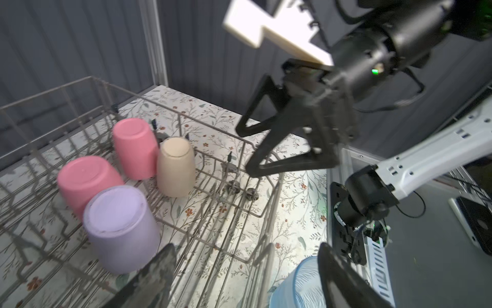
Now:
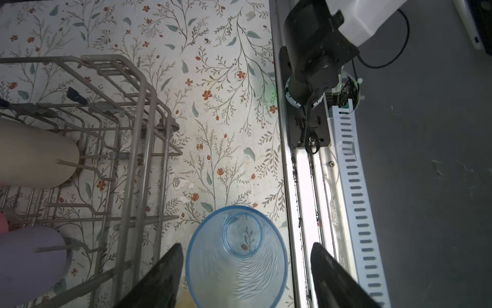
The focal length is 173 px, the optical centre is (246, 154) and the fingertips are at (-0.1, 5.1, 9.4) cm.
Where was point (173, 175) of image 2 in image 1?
[241, 230]
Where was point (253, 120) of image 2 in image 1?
[307, 219]
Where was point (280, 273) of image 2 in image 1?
out of view
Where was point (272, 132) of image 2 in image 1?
[320, 234]
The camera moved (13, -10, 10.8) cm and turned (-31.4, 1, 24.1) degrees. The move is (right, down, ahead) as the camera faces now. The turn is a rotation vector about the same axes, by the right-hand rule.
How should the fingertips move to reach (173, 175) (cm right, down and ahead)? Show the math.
In image 1: (241, 230)
Lens distortion: small
Without the rotation = (241, 230) rotated by (31.4, -1, -24.1) degrees = (248, 130)
Disparity in x = 248 - 173 = 75 px
Pixels from centre = 248 - 246 = 2 px
Depth = (focal length · move right - pixels from centre · move ahead) / disparity = (173 · 13 - 2 · 10.8) / 75 = (2249 - 21.6) / 75 = 2227.4 / 75 = 29.7 cm
Right of the camera ≈ -12.6 cm
Down from the camera ≈ 3.4 cm
From the fingertips = (right, down, depth) - fingertips = (-12.6, 3.4, 29.7) - (-0.1, 5.1, 9.4) = (-12.5, -1.7, 20.3) cm
If I closed now, would that point be between the fingertips? no
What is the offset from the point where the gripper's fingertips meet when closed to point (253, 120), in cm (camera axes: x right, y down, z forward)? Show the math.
In image 1: (307, 219)
Lens distortion: small
Without the rotation = (307, 219) rotated by (31.4, -1, -24.1) degrees = (304, 94)
Disparity in x = 304 - 253 = 51 px
Pixels from centre = 304 - 246 = 58 px
Depth = (focal length · move right - pixels from centre · move ahead) / disparity = (173 · 13 - 58 · 10.8) / 51 = (2249 - 626.4) / 51 = 1622.6 / 51 = 31.8 cm
Right of the camera ≈ 1.3 cm
Down from the camera ≈ -5.7 cm
From the fingertips = (right, down, depth) - fingertips = (1.3, -5.7, 31.8) - (-0.1, 5.1, 9.4) = (1.4, -10.8, 22.4) cm
If I closed now, would that point be between the fingertips? no
